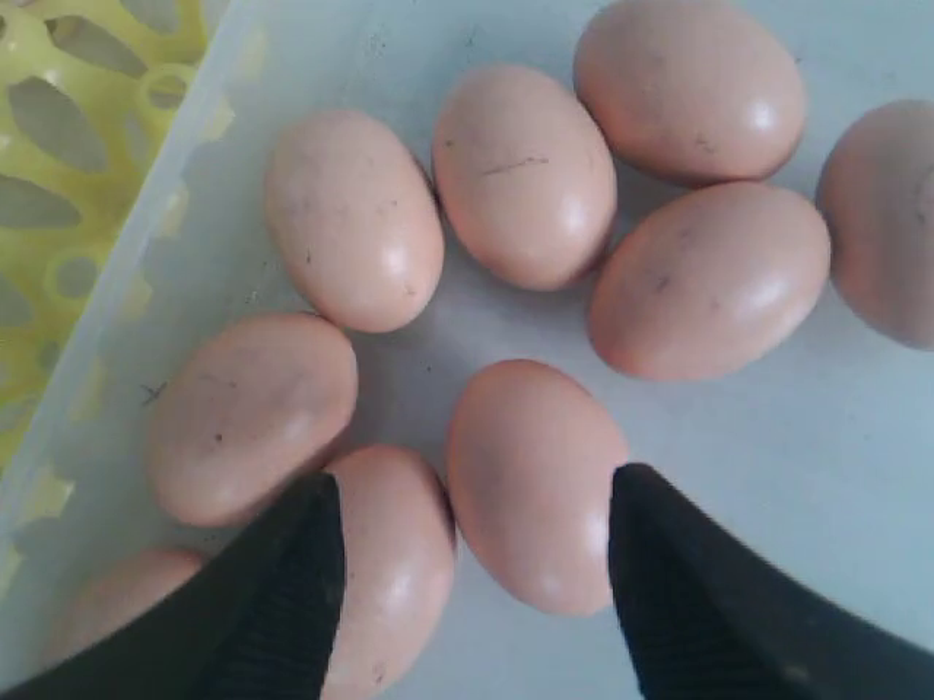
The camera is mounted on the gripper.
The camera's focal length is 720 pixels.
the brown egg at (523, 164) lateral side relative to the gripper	Right
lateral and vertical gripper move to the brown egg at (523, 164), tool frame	1.3 cm to the right / 5.0 cm up
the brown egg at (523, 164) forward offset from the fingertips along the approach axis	6.7 cm
